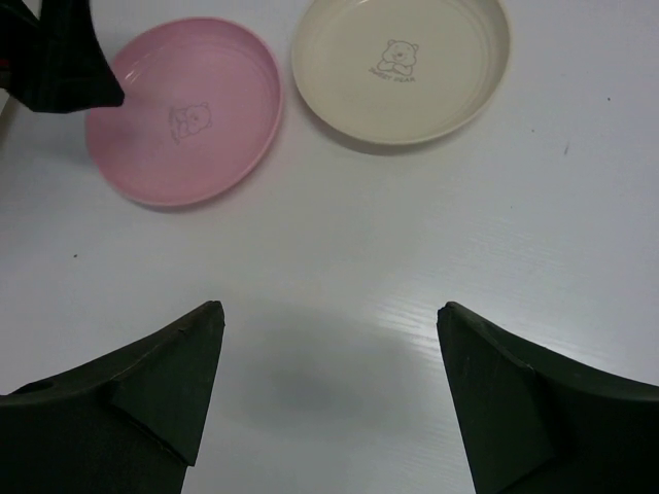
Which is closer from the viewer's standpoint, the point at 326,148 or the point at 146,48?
the point at 326,148

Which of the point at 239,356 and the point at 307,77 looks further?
the point at 307,77

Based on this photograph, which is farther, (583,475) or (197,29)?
(197,29)

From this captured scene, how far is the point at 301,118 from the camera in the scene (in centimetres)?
38.7

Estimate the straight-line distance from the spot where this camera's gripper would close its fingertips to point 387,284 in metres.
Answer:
0.20

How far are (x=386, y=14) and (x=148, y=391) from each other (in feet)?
1.36

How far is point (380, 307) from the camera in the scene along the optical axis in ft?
1.11

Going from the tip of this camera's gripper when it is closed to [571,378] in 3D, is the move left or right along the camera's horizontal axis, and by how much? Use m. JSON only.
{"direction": "right", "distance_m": 0.048}

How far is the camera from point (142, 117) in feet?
1.34

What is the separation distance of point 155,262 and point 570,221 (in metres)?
0.36

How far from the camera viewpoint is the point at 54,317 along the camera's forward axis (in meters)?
0.37

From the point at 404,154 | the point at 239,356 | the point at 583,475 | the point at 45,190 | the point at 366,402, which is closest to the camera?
the point at 583,475

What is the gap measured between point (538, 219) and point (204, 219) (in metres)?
0.29

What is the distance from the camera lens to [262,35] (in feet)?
1.36

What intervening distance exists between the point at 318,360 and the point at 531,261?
193 millimetres

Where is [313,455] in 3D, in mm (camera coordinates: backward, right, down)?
(-318, -19, 161)

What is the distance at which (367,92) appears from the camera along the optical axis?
380 millimetres

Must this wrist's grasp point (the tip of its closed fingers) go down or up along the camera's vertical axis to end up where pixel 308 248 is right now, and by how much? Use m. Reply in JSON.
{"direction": "up", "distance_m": 0.025}

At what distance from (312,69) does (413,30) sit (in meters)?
0.10

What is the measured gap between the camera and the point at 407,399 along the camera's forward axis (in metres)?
0.32

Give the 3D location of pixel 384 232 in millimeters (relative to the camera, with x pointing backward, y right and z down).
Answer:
(-352, 41, -17)

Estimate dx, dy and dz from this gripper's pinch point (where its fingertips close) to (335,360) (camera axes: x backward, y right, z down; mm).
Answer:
(-184, 1, 68)

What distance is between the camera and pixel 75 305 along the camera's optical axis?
14.74 inches

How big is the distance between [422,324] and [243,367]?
0.505 feet

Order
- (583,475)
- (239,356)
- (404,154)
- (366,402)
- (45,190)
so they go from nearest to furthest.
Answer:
1. (583,475)
2. (366,402)
3. (239,356)
4. (404,154)
5. (45,190)

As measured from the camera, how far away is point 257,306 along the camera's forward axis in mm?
351

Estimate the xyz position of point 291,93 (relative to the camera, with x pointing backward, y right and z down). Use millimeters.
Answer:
(-395, -44, -156)
